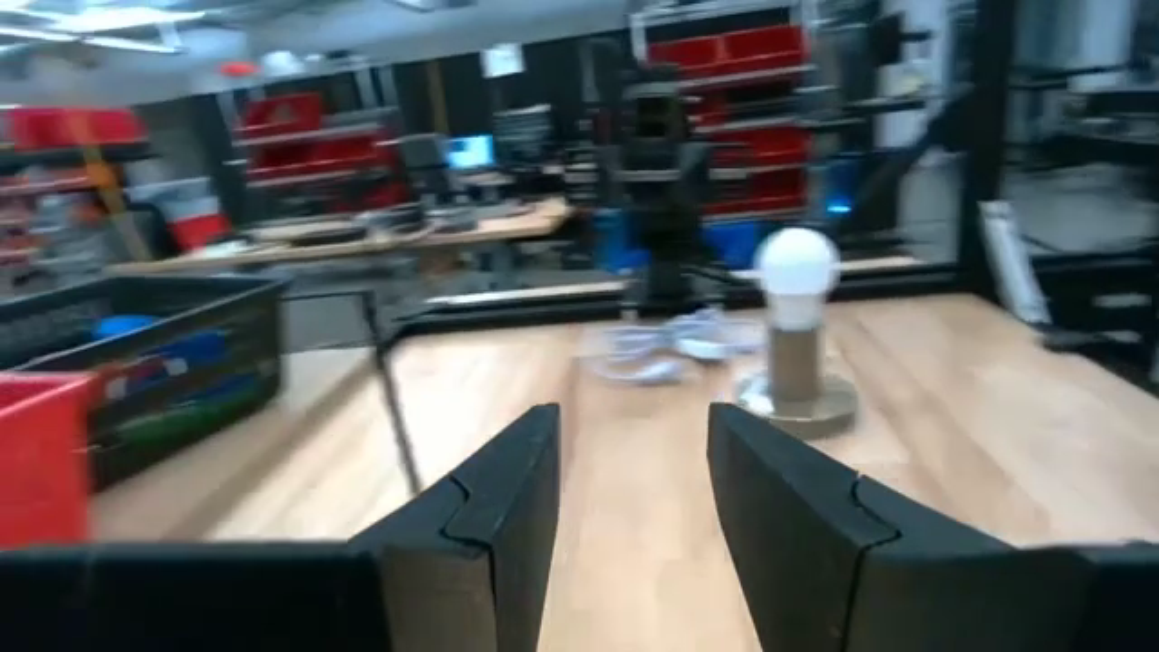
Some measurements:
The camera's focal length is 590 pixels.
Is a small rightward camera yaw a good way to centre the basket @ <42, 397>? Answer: no
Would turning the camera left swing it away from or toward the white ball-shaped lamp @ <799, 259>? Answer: away from
